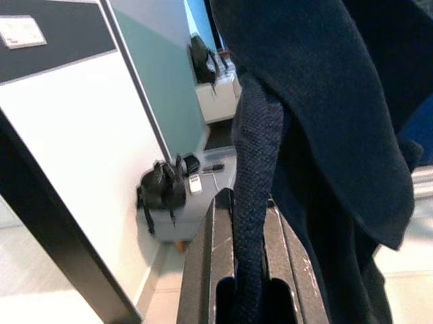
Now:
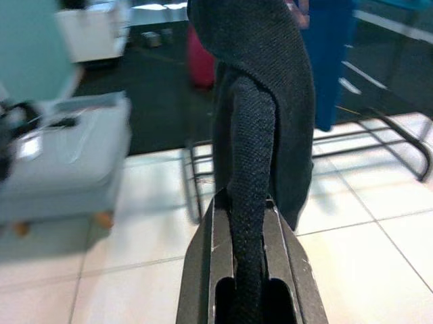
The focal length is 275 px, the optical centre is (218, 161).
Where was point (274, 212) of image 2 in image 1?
on the gripper
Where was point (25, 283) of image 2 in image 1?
hidden
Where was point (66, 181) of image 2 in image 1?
hidden
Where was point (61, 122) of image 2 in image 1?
[214, 168]
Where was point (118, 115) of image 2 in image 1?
hidden
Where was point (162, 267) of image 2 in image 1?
hidden
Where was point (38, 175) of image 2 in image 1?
[202, 205]
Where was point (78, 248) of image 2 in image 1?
hidden
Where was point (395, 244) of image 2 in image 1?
out of view
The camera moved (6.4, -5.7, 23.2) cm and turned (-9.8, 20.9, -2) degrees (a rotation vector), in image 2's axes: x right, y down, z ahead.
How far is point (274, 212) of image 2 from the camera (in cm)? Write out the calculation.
Same point in image 1: it moves with the camera, so can't triangulate
Depth ≈ 8.0 cm
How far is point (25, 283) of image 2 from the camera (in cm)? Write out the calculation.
Same point in image 1: hidden, so can't triangulate
Depth ≈ 86.3 cm
